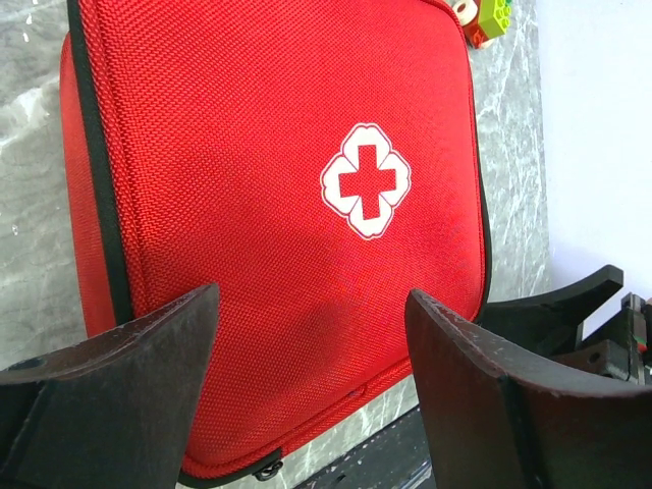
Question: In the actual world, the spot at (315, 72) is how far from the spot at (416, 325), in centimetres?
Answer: 12.5 centimetres

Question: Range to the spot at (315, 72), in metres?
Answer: 0.185 metres

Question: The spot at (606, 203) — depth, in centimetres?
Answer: 63.7 centimetres

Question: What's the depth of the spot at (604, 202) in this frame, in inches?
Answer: 25.2 inches

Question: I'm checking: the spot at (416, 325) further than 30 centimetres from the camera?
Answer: No

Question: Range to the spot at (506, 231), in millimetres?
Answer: 555 millimetres

